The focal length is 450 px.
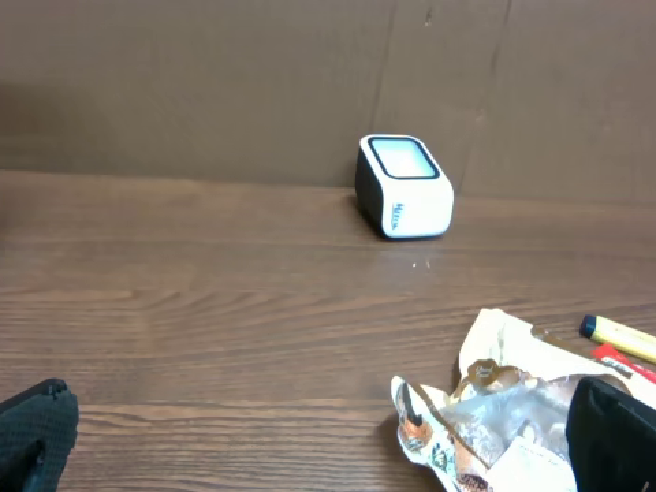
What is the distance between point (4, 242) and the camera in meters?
0.418

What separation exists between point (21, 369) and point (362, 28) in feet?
1.624

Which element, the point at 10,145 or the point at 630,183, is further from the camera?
the point at 630,183

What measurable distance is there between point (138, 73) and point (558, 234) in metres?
0.569

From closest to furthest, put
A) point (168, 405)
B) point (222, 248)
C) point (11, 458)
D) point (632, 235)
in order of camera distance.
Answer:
point (11, 458) < point (168, 405) < point (222, 248) < point (632, 235)

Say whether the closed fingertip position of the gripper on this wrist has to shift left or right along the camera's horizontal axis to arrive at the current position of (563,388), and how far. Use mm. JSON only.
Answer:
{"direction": "right", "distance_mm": 157}

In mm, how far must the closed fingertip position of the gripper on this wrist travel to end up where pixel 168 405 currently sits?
224

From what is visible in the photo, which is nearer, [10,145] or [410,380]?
[410,380]

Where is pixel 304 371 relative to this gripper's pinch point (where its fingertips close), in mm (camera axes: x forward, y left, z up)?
(230, 14, -57)

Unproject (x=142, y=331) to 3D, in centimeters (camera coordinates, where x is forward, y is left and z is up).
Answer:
(33.9, 14.4, -6.6)

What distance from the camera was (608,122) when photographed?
0.635 m

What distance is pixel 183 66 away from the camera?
0.539m

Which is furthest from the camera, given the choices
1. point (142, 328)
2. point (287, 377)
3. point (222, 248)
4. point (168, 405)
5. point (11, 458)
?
point (222, 248)

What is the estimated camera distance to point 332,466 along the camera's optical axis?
0.262 metres

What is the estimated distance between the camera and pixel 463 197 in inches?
25.66

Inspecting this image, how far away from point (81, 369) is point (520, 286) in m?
0.404

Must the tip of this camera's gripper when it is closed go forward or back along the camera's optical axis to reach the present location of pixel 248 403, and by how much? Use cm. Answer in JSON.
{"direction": "forward", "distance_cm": 19.8}

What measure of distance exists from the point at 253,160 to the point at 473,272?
12.71 inches

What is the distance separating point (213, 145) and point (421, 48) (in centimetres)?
29.5

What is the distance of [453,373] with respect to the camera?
0.340 m

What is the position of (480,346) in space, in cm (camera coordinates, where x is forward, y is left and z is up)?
(34.4, -11.7, -7.7)

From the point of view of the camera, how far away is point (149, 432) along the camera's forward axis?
264 mm

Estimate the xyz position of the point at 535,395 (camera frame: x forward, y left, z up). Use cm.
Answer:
(28.6, -13.2, -9.6)

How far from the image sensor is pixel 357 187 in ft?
1.900

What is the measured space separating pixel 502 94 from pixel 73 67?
1.796 feet

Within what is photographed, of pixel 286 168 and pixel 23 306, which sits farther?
pixel 286 168

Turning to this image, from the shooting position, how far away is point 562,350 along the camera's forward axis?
1.073 feet
